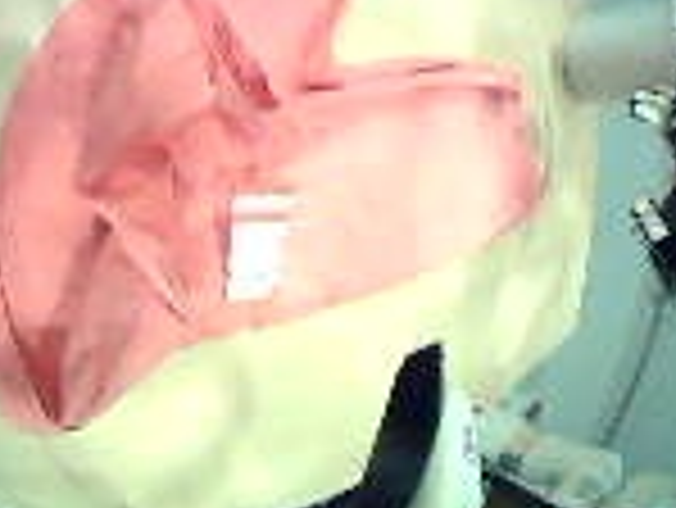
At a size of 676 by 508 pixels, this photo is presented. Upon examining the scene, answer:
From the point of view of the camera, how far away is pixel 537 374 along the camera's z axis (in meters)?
1.409

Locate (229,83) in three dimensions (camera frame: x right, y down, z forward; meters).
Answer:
(-0.058, -0.083, 0.158)

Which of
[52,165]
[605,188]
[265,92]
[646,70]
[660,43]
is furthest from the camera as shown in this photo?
[605,188]

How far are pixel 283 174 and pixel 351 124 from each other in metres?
0.074

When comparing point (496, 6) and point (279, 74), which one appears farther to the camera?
point (496, 6)

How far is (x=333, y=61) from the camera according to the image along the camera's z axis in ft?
0.847

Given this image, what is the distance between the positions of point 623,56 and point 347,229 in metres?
0.507

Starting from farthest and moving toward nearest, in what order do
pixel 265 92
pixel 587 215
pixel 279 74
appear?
pixel 587 215 → pixel 279 74 → pixel 265 92

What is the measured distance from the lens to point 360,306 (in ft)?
1.205

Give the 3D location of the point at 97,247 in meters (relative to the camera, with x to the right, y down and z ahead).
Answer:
(-0.163, 0.009, 0.217)

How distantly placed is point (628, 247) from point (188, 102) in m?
1.307

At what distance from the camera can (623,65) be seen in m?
0.378

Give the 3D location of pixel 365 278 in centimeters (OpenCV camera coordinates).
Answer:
(2.5, 2.4, 34.2)

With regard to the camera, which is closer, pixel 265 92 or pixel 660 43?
pixel 265 92

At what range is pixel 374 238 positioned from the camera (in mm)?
331

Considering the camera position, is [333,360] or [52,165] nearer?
[52,165]

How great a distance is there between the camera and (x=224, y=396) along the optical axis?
1.066 ft

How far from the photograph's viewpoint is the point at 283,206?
0.759ft

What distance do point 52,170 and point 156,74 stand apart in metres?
0.123

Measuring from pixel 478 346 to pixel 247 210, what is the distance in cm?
44.0

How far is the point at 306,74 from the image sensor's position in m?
0.236

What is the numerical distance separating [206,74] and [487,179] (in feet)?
1.196

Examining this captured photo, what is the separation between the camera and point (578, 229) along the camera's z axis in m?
0.626
